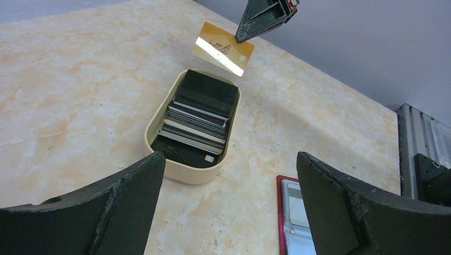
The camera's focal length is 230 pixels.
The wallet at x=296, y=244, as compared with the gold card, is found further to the right in the image.
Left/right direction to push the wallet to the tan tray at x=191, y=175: left.
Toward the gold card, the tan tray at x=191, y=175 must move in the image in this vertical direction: up.
